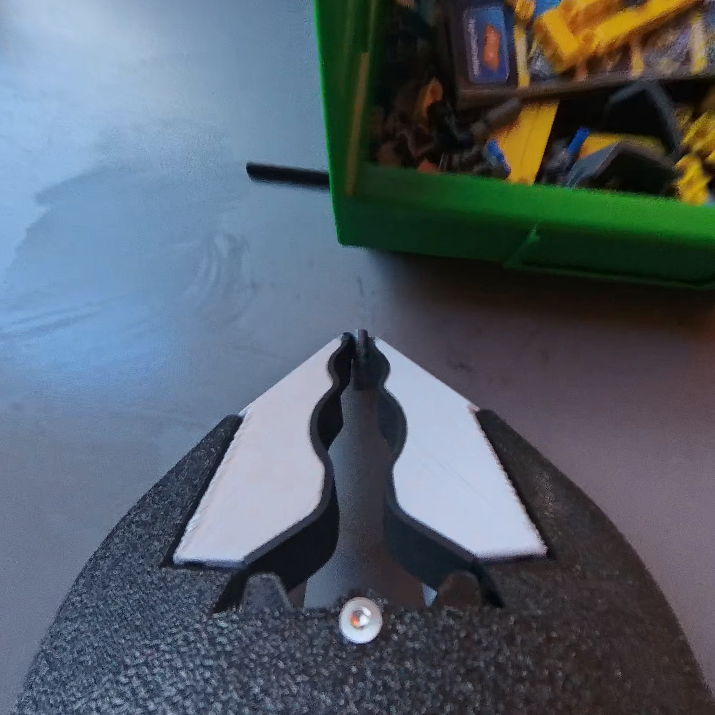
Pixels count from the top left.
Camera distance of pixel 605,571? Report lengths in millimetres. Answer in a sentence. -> The depth of pixel 605,571 is 59 mm.
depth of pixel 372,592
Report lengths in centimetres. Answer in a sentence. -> The camera is separated from pixel 372,592 by 13.9 cm.
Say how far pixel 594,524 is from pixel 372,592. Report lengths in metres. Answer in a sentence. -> Going straight from pixel 594,524 to pixel 372,592 covers 0.101 m.
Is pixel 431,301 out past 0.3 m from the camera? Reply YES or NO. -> NO
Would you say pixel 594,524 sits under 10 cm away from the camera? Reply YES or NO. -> YES
